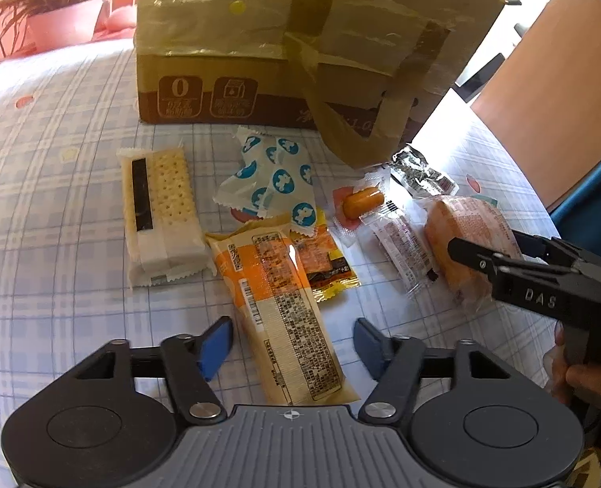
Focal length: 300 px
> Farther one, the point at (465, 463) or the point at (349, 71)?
That's the point at (349, 71).
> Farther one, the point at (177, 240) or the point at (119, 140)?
That's the point at (119, 140).
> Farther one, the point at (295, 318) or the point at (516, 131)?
That's the point at (516, 131).
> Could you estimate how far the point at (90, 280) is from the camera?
Roughly 14.7 centimeters.
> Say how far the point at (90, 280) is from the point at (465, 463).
Somewhere around 19.4 centimeters.
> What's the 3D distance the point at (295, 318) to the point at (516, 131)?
I'd say 61.5 centimeters.
